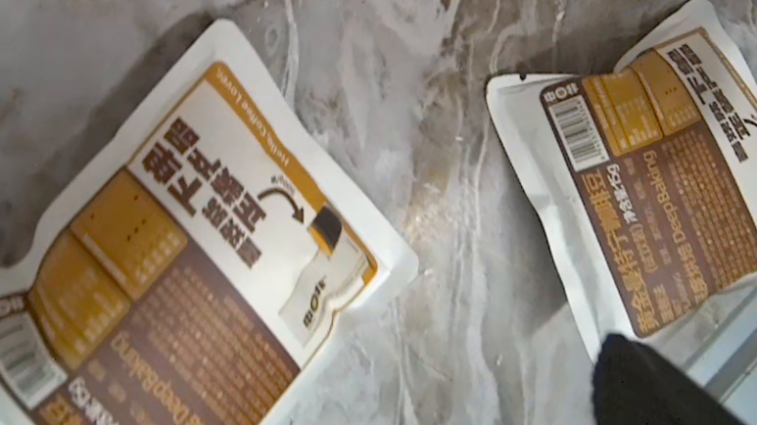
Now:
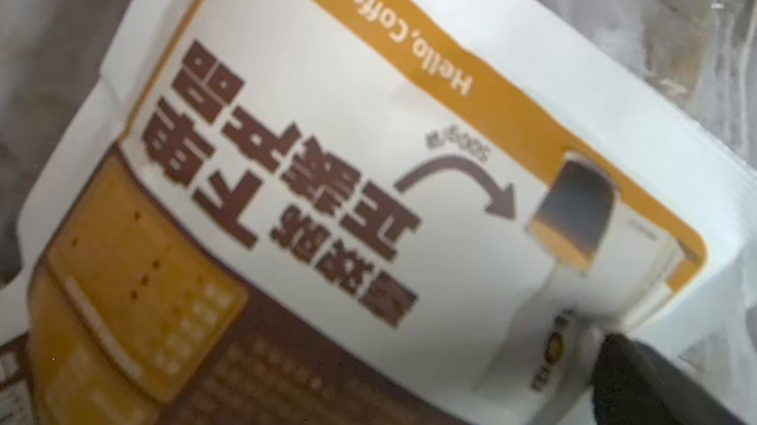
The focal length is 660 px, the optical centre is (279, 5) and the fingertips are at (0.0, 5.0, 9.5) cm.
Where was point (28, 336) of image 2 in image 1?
[34, 287]
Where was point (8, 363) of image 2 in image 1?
[15, 302]
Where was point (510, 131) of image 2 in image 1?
[302, 186]
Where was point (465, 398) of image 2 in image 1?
[275, 319]
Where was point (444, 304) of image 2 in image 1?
[271, 259]
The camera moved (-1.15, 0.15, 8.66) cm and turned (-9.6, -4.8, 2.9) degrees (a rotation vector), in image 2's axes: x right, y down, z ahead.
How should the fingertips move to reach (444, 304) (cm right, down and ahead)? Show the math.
Same point in image 1: (271, 259)
Lens distortion: small, but non-square pixels can throw off triangulation
Depth by eye ≈ 8.7 cm
Right of the camera ≈ 2.2 cm
Down from the camera ≈ 3.7 cm
From the fingertips = (right, down, depth) - fingertips = (2.2, 3.7, 8.7) - (0.0, 5.0, 9.5) = (2.2, -1.3, -0.8) cm
Between the fingers? maybe
